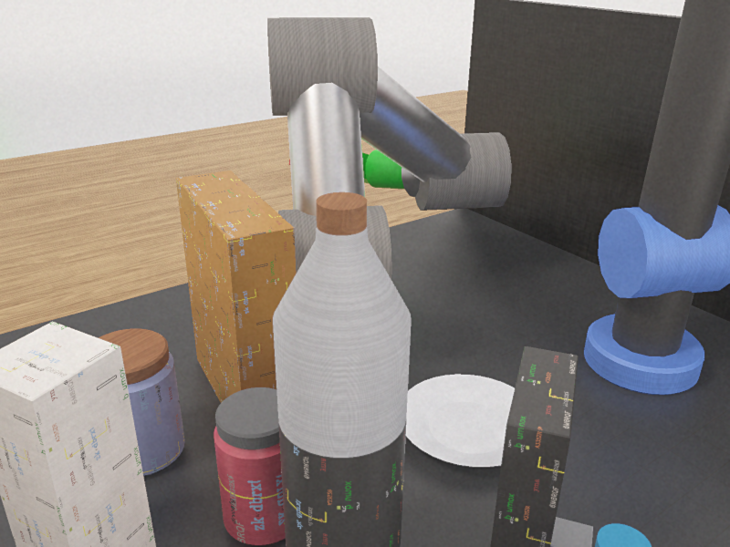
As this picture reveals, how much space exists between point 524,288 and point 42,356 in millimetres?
684

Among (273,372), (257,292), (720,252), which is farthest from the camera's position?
(720,252)

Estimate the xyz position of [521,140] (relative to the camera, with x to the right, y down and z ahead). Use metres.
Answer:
(0.255, -0.216, 1.105)

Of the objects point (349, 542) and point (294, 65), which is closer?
point (349, 542)

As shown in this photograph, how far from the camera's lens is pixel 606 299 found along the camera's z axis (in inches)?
37.17

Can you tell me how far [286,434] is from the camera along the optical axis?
444mm

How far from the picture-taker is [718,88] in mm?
617

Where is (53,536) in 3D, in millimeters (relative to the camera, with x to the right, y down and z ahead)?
(-215, 182, 468)

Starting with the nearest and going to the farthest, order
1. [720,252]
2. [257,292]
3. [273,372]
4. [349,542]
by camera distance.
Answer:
[349,542] < [257,292] < [273,372] < [720,252]

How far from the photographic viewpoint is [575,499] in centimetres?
60.8

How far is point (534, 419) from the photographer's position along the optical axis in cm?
40.4

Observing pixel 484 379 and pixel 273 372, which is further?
pixel 484 379

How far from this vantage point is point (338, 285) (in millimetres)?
395

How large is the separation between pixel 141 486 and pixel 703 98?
1.935 feet

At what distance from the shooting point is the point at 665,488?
621 millimetres

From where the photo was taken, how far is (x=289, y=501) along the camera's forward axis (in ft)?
1.543

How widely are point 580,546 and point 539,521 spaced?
12.6cm

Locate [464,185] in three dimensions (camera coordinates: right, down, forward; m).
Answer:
(0.131, -0.116, 0.891)

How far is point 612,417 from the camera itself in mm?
713

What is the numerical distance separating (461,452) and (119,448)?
0.321 m

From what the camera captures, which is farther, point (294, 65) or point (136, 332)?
point (294, 65)

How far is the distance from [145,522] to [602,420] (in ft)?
1.500

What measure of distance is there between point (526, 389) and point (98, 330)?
61.1 cm
